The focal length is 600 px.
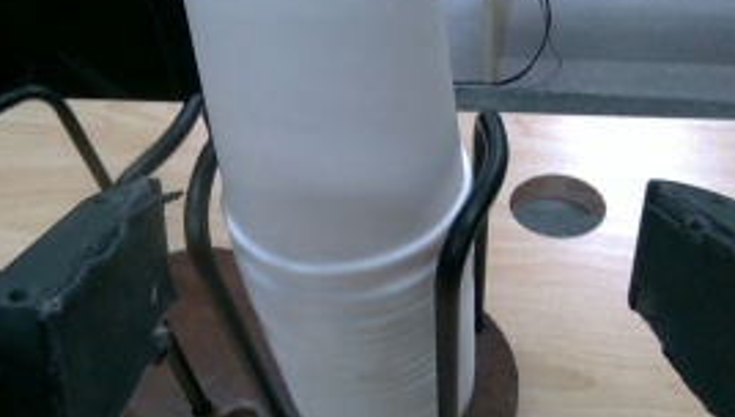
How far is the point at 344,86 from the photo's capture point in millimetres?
128

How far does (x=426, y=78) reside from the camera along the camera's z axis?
0.14 meters

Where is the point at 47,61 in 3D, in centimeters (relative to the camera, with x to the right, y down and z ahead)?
(-77.6, -35.7, 140.7)

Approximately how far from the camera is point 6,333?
0.06 meters

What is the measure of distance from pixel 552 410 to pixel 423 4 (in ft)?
0.60

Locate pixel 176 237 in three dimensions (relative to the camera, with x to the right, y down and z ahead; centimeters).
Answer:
(-11.1, 1.6, 34.6)

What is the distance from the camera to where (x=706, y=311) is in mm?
78

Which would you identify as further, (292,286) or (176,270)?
(176,270)

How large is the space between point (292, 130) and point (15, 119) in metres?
0.44

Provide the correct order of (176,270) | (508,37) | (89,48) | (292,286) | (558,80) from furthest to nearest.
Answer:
(508,37)
(558,80)
(89,48)
(176,270)
(292,286)

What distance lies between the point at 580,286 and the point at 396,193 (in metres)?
0.17

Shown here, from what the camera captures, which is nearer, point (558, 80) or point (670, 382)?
point (670, 382)

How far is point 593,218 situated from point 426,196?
0.20 meters

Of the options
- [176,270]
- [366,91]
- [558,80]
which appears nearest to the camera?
[366,91]

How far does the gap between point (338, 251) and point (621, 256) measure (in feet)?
0.64

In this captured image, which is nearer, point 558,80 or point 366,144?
point 366,144

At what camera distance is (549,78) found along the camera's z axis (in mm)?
1579

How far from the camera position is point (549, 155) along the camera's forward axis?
14.04 inches

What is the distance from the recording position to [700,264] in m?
0.08

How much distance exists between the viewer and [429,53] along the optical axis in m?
0.13

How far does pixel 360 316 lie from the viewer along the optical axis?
6.46 inches

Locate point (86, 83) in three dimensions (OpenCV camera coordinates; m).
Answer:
(-0.707, -0.315, 1.464)

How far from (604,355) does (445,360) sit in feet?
0.40
